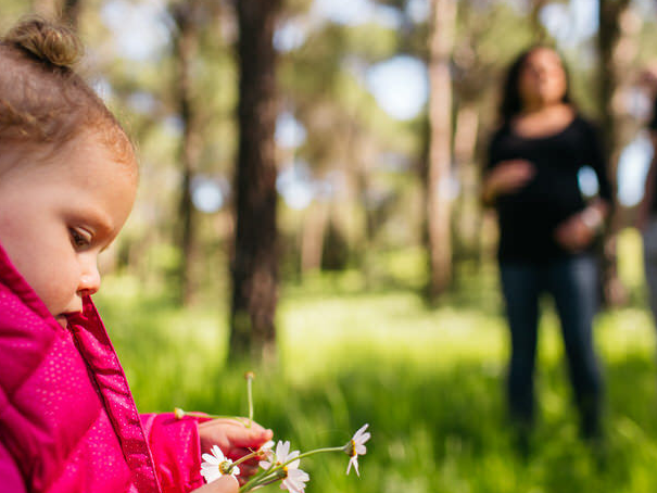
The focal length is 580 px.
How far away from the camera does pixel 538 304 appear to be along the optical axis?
293 cm

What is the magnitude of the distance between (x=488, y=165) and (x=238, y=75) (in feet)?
7.24

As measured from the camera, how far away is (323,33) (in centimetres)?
1835

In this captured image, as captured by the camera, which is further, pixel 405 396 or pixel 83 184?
pixel 405 396

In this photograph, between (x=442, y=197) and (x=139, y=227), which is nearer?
(x=442, y=197)

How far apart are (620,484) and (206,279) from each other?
1607cm

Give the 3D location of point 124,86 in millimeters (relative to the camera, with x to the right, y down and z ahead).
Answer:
(-6210, -4876, 18024)

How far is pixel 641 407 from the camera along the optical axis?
11.2 ft

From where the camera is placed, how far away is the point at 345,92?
20.8 m

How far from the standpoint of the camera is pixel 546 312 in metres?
8.45

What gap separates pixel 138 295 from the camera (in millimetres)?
11879

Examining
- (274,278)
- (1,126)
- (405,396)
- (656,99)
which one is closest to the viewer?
(1,126)

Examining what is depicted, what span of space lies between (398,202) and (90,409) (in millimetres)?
35513

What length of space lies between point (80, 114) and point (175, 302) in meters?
11.6

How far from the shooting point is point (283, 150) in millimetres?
19178

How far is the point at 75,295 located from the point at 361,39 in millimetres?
19271

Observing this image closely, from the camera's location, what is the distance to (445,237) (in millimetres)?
11071

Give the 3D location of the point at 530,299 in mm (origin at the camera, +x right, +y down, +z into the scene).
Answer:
(1035, 270, 2903)

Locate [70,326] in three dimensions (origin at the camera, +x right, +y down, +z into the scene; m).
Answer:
(-0.38, 0.12, 0.86)

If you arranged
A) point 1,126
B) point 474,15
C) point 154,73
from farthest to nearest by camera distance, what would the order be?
point 154,73
point 474,15
point 1,126

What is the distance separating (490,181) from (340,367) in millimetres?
1910

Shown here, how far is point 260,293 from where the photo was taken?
429cm
